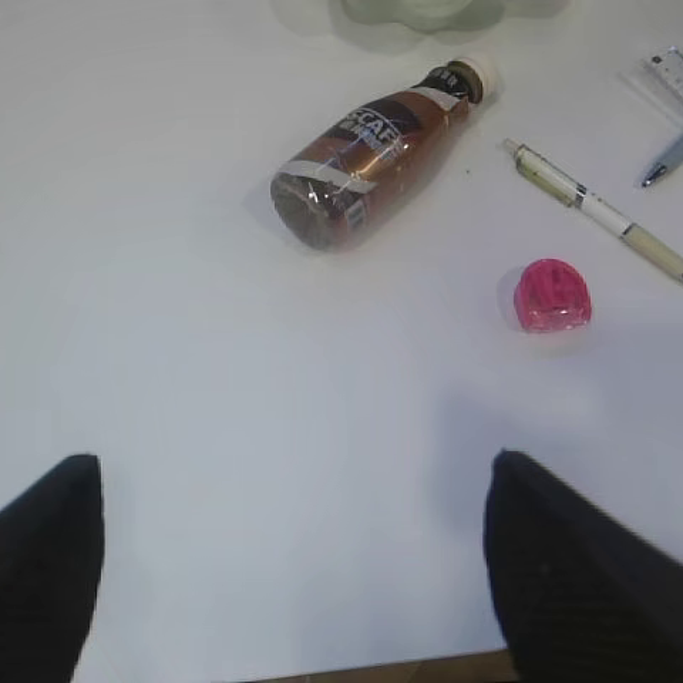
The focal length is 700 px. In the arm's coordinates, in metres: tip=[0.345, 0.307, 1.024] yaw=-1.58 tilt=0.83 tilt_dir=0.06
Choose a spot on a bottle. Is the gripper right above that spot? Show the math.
Bottle: at (330, 192)
Spot straight below the gripper: (323, 610)
Error right in the image ~ 0.009 m
Error up in the image ~ 0.212 m
Image right, in the arm's axes = (cos(yaw), sin(yaw)) = (cos(-1.58), sin(-1.58)) = (-0.009, -1.000)
Image up, in the arm's axes = (-sin(yaw), cos(yaw)) = (1.000, -0.009)
Move = error right * image right + error up * image up = 0.009 * (-0.009, -1.000) + 0.212 * (1.000, -0.009) = (0.212, -0.011) m
Target = tip + move = (0.345, 0.307) + (0.212, -0.011) = (0.557, 0.296) m
Length of the move = sqrt(0.212**2 + (-0.011)**2) = 0.212 m
Lined up (within 0.02 m)? 0.212 >= 0.02, so no
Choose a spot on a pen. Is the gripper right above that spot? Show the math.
Pen: at (532, 167)
Spot straight below the gripper: (323, 610)
Error right in the image ~ 0.137 m
Error up in the image ~ 0.257 m
Image right, in the arm's axes = (cos(yaw), sin(yaw)) = (cos(-1.58), sin(-1.58)) = (-0.009, -1.000)
Image up, in the arm's axes = (-sin(yaw), cos(yaw)) = (1.000, -0.009)
Move = error right * image right + error up * image up = 0.137 * (-0.009, -1.000) + 0.257 * (1.000, -0.009) = (0.256, -0.139) m
Target = tip + move = (0.345, 0.307) + (0.256, -0.139) = (0.601, 0.168) m
Length of the move = sqrt(0.256**2 + (-0.139)**2) = 0.291 m
Lined up (within 0.02 m)? 0.291 >= 0.02, so no
